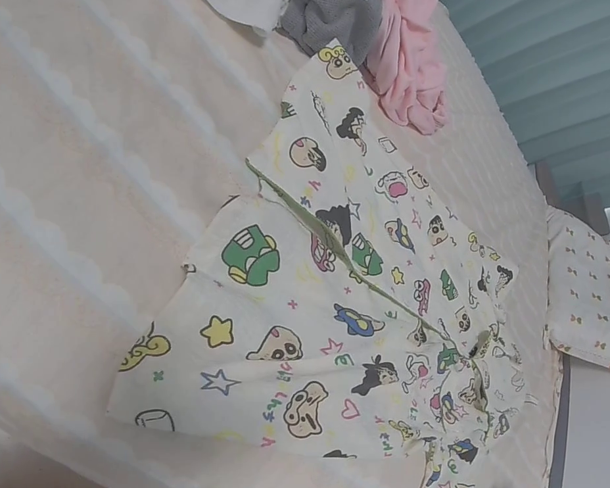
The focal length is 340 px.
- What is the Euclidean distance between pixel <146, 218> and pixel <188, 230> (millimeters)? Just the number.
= 32
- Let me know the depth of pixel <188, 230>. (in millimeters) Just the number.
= 251
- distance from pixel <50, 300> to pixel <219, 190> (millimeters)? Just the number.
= 148
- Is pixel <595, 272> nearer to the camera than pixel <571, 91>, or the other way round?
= pixel <595, 272>
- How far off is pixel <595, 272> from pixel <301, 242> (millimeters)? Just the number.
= 1278
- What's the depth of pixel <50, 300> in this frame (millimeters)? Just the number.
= 178
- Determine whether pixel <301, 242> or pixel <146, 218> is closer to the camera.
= pixel <146, 218>
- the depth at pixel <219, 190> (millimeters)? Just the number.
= 279
